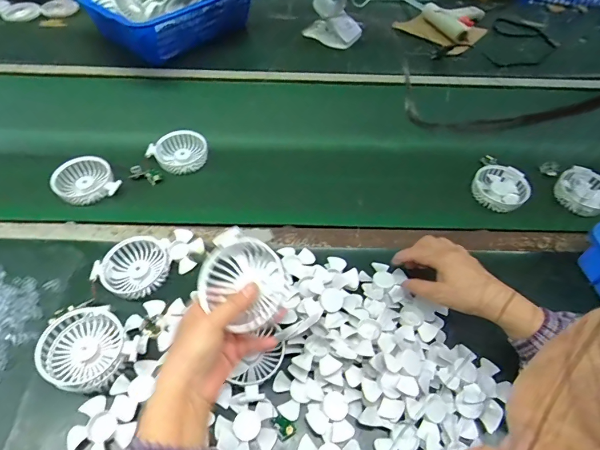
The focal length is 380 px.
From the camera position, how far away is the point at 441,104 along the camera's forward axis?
3.190ft

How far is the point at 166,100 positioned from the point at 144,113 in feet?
0.24

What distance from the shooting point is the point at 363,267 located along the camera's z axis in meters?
0.56

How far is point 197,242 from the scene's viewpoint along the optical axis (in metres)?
0.57

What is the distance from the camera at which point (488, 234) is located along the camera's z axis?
0.63 metres

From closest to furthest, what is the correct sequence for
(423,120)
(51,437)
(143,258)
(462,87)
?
1. (51,437)
2. (143,258)
3. (462,87)
4. (423,120)

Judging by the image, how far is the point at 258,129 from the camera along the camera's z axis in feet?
3.29

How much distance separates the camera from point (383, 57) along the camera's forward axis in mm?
888

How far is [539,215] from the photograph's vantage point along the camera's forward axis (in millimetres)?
706

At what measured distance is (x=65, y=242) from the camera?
1.895 ft

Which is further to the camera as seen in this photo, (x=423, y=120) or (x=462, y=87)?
(x=423, y=120)

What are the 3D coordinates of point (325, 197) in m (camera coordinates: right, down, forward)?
(0.059, -0.064, 0.888)

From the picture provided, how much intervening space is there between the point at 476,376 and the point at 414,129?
0.75m

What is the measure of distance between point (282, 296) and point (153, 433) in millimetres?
244

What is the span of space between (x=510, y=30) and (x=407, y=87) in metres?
0.39

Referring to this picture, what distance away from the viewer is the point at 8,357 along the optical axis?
0.48m

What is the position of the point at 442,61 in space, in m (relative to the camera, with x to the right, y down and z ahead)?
(0.357, -0.409, 0.939)

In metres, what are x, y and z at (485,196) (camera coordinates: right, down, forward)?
(0.324, -0.049, 0.656)

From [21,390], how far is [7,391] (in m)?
0.02

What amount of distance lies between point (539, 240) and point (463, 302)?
0.890 ft

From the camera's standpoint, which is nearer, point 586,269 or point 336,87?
point 586,269

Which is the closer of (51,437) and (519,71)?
(51,437)

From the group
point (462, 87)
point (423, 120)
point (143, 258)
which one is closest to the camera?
point (143, 258)
